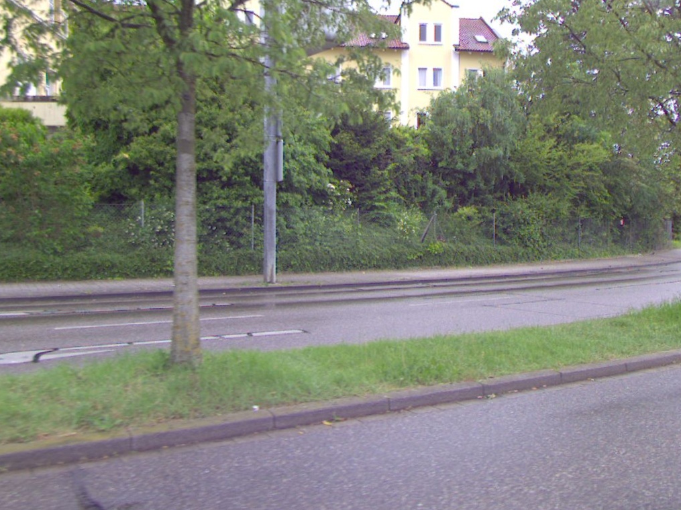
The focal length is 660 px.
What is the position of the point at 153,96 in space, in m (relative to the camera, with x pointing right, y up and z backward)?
(-1.31, 1.07, -4.62)

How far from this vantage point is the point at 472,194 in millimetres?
23902

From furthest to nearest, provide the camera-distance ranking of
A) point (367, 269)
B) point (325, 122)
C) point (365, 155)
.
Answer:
point (365, 155) > point (367, 269) > point (325, 122)

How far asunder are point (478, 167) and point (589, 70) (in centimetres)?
1475

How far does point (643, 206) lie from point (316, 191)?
18.0 m

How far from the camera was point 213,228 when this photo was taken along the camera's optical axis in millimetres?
16725

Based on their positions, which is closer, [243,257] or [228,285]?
[228,285]

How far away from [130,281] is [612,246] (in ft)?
73.9

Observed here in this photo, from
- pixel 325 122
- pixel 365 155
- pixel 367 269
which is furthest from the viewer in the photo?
pixel 365 155

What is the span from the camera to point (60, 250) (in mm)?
14602

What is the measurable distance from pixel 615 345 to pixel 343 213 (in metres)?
13.8

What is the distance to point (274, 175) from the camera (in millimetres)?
15270

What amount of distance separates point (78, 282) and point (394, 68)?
9661mm

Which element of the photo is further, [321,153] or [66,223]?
[321,153]

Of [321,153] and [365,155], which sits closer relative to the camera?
[321,153]

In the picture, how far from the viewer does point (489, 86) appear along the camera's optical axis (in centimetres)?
2347

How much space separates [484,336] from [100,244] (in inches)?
427

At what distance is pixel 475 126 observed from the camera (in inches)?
925

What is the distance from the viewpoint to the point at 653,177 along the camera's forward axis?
3106 centimetres

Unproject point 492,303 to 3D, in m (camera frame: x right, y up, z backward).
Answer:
(2.71, -0.83, -11.72)

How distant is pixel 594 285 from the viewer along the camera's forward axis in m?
15.6

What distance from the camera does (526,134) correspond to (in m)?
23.8

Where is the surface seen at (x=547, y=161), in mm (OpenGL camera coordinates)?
(8191, 3575, -25805)
